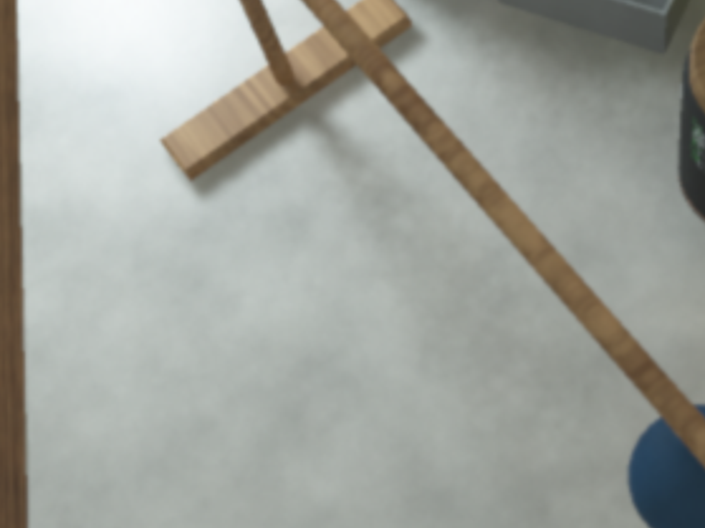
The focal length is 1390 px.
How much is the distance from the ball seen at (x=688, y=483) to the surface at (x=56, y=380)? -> I'd say 0.402 meters.
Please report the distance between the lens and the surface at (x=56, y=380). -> Approximately 0.783 meters.
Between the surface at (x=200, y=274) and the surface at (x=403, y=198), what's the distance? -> I get 0.121 meters.
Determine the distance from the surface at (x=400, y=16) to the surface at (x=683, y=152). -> It's about 0.201 meters.
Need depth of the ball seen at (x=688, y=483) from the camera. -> It's roughly 0.503 meters from the lens.
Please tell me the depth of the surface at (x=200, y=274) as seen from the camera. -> 0.794 meters, roughly.
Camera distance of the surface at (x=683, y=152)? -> Approximately 0.712 meters.
